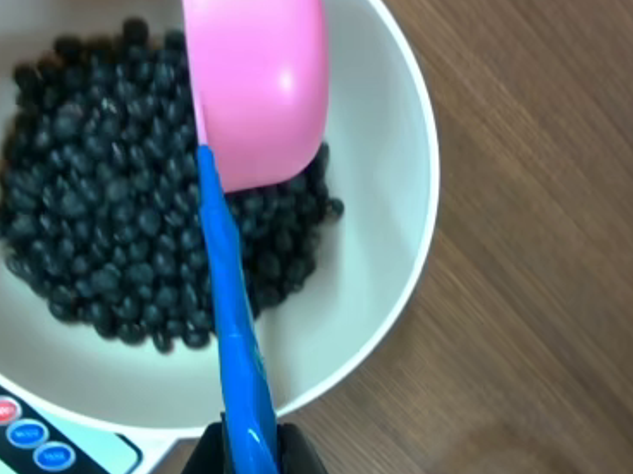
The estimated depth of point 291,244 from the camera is twenty-two centimetres.
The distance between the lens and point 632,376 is thirty-five centimetres.
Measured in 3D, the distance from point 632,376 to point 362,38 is twenty-seven centimetres.
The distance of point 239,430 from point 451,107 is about twenty-eight centimetres.
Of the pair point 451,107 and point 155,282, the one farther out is point 451,107.
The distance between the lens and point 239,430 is eight centimetres.
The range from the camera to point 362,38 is twenty centimetres.
